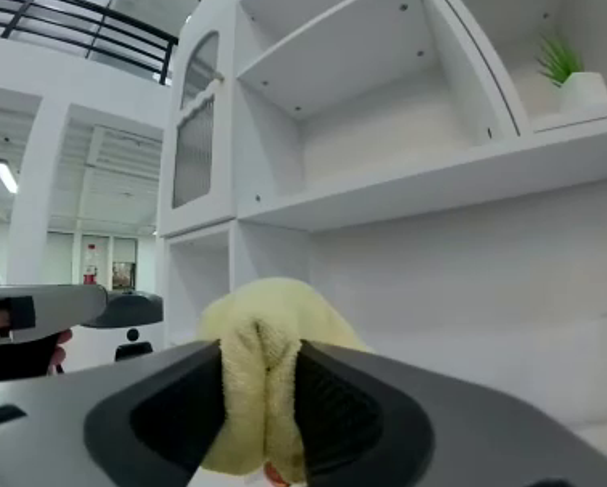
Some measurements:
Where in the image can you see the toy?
Not in this picture.
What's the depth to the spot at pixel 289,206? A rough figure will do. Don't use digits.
Thirty-six centimetres.
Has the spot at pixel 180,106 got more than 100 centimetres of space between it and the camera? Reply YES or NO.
NO.
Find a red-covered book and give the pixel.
Not found.
